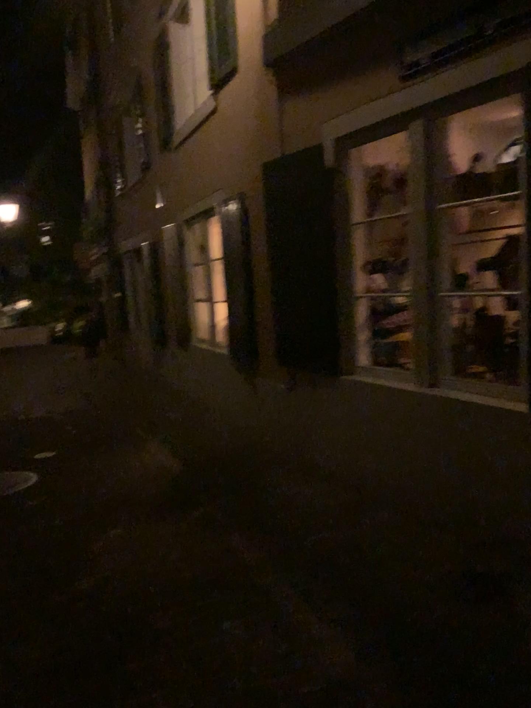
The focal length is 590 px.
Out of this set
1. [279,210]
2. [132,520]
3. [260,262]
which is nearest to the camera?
[132,520]

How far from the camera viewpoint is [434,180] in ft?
10.6

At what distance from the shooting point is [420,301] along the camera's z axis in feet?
10.9

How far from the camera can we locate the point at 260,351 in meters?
4.91

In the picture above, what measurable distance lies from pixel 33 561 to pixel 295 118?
3275mm

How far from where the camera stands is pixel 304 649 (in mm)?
2393

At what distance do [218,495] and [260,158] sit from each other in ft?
8.42

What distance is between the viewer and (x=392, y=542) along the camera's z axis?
3197mm

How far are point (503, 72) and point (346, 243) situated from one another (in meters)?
1.42

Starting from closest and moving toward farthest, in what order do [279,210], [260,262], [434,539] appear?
[434,539] → [279,210] → [260,262]

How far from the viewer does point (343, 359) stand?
4020 millimetres

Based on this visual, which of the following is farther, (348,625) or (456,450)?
(456,450)

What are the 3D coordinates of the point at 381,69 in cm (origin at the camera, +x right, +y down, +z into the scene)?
(66, -156, 333)

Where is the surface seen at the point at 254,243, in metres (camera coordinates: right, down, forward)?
(-0.08, -0.83, 4.77)

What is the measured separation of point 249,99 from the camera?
15.5 feet

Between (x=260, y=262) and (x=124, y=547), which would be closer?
(x=124, y=547)

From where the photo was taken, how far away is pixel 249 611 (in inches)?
106

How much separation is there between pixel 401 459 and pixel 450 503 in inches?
16.0

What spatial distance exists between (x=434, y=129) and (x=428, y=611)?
2422 millimetres

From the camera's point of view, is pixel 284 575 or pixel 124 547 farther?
pixel 124 547

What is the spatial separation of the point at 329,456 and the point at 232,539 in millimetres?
992

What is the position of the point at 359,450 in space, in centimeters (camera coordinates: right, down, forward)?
(62, 68, 384)

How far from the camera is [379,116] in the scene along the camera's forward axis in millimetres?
3410
